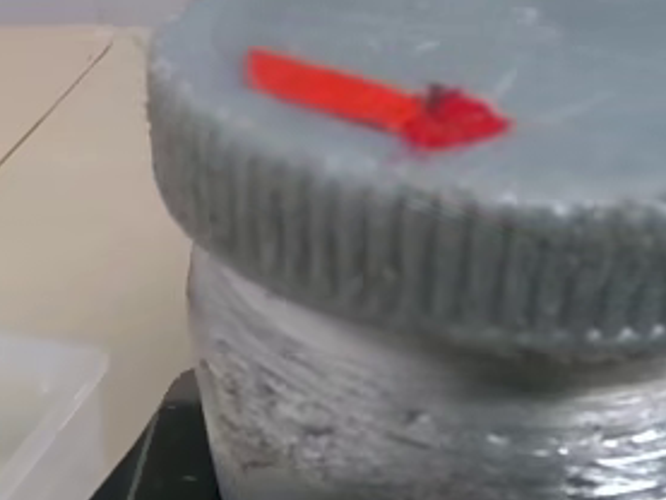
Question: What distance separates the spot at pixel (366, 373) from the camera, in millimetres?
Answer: 55 mm

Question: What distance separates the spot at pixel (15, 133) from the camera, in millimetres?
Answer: 510 mm

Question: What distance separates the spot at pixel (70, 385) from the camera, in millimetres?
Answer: 271 mm

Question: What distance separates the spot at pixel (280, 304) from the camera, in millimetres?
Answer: 56 mm

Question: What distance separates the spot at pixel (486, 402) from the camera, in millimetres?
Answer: 53 mm

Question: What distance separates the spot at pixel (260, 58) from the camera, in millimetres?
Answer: 62 mm

